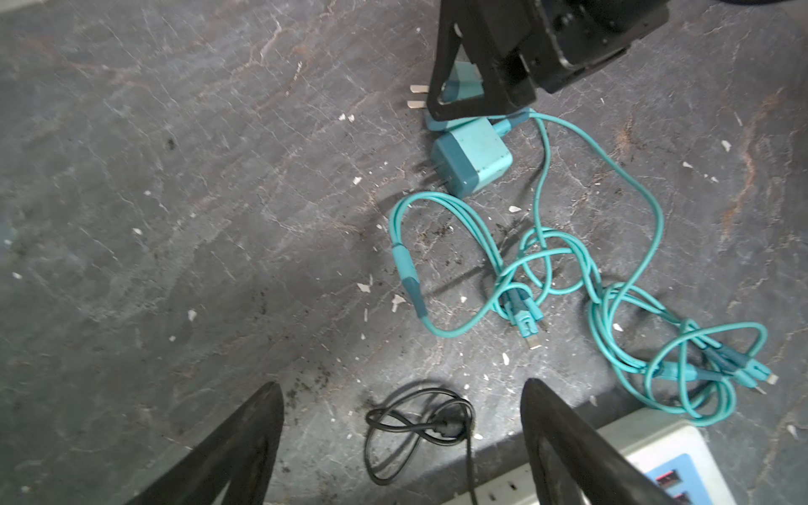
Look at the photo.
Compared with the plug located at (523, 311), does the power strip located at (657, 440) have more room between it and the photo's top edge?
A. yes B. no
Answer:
A.
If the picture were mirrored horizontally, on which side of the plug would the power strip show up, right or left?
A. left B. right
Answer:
A.
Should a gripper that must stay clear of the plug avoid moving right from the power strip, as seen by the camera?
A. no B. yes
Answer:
A.
